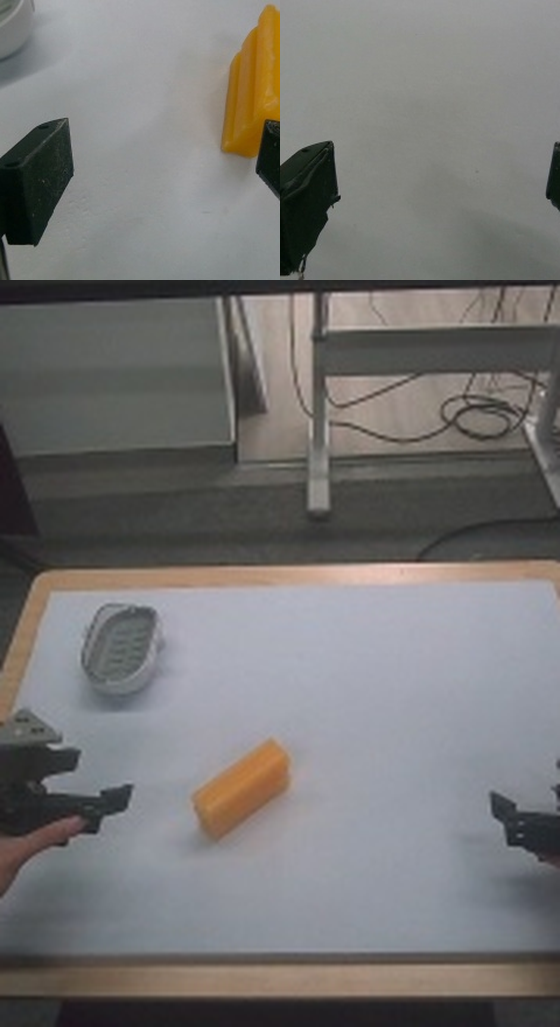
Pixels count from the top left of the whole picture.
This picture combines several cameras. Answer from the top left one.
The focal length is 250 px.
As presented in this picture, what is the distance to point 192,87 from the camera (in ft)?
0.79

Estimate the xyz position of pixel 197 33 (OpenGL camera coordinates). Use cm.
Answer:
(6.3, 11.7, -27.4)

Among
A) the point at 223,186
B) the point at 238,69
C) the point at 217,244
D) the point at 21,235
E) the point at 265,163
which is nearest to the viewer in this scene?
the point at 21,235

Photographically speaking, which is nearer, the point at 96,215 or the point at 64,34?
the point at 96,215

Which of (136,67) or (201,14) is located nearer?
(136,67)

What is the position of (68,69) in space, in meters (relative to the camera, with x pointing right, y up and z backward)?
(-0.066, 0.065, -0.236)

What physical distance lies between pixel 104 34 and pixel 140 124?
4.35 inches

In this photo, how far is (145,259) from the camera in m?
0.17

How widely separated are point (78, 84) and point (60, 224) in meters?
0.12

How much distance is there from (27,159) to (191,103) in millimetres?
181

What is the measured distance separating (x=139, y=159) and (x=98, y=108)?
0.189 feet

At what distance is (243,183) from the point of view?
0.20 m

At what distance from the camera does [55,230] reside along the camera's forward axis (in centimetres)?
17.4

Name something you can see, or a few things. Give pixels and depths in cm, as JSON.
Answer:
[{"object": "soap bar", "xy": [267, 82], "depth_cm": 16.1}]

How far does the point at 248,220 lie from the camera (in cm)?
18.8

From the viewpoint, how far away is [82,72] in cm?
23.6

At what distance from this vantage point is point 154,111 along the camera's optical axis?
0.736ft

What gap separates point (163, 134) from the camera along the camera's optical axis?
21.5 cm
